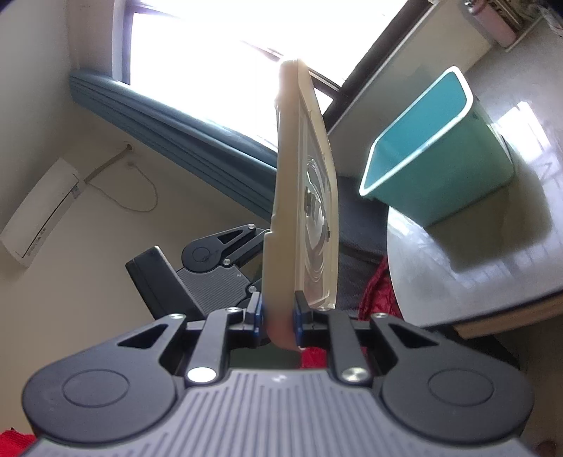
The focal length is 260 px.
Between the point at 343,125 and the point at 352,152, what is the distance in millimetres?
140

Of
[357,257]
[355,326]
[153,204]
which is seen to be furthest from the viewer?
[153,204]

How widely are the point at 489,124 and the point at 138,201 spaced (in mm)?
1959

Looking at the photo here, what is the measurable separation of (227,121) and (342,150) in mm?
753

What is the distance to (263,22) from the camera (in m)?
0.894

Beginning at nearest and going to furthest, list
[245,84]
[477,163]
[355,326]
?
[355,326], [477,163], [245,84]

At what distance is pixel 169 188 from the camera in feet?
5.947

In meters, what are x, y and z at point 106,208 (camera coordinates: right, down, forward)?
(-1.236, -0.195, 1.592)

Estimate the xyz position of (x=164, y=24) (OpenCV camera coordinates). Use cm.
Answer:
(-62.3, -116.5, 97.9)

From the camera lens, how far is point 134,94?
1167mm

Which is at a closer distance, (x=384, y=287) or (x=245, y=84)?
(x=384, y=287)

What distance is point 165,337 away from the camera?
7.1cm

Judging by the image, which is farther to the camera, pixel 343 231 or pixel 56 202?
pixel 56 202

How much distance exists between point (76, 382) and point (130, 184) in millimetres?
2022

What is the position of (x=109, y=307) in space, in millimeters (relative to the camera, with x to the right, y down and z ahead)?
(-1095, 469, 1413)

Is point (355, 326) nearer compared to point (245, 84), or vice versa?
point (355, 326)

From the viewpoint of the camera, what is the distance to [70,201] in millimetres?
1476

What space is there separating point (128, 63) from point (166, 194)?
1.008 metres

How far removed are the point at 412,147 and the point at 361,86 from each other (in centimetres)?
58.6

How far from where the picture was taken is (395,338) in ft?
0.229

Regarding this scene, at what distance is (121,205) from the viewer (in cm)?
164.6

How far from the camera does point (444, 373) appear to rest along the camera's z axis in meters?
0.049

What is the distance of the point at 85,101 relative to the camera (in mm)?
1250
